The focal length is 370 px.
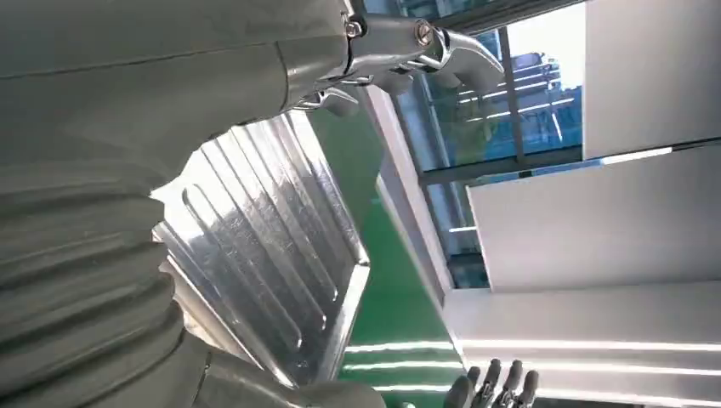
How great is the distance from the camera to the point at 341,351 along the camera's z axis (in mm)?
391

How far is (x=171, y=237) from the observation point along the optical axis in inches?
9.22

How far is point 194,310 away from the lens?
247mm

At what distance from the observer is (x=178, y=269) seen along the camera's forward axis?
0.766ft

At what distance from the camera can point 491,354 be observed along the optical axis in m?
2.38
